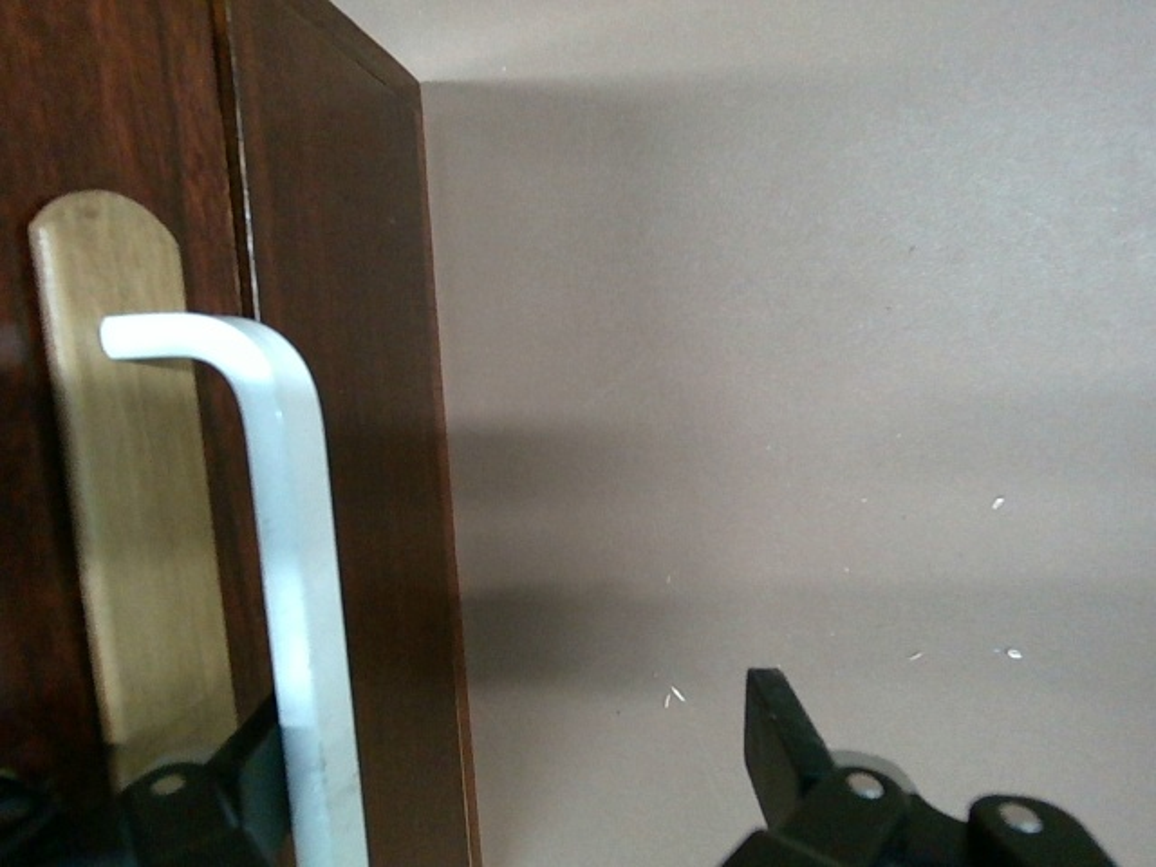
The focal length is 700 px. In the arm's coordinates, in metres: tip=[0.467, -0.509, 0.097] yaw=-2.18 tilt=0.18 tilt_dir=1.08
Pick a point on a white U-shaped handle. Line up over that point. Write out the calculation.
White U-shaped handle: at (271, 380)
Going straight down, the gripper lands at: (608, 571)
Gap right in the image ≈ -0.029 m
Gap up in the image ≈ 0.077 m
Image right, in the arm's axes = (cos(yaw), sin(yaw)) = (cos(-2.18), sin(-2.18)) = (-0.572, -0.820)
Image up, in the arm's axes = (-sin(yaw), cos(yaw)) = (0.820, -0.572)
Move = gap right × image right + gap up × image up = -0.029 × (-0.572, -0.820) + 0.077 × (0.820, -0.572) = (0.080, -0.020) m
Target = tip + move = (0.467, -0.509) + (0.080, -0.020) = (0.547, -0.529) m
Distance to move = √(0.080² + (-0.020)²) = 0.082 m
Already lined up (within 0.02 m)? 0.082 ≥ 0.02, so no
